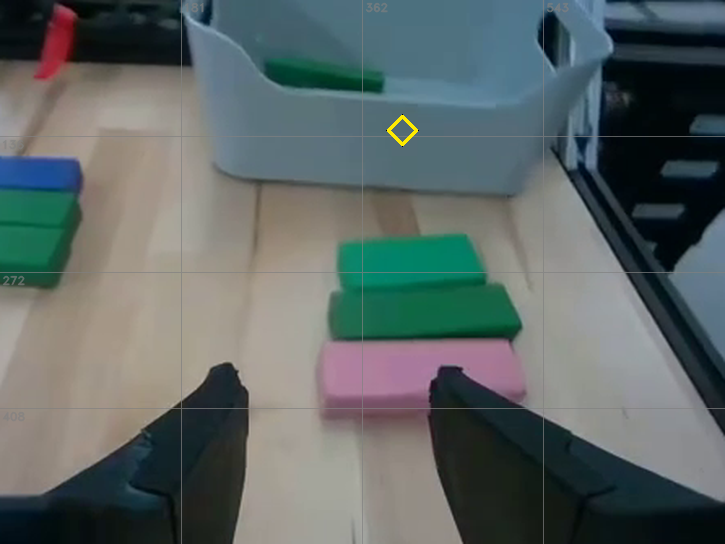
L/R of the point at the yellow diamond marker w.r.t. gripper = right
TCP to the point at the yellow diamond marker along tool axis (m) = 0.170
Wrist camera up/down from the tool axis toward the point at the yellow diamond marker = up
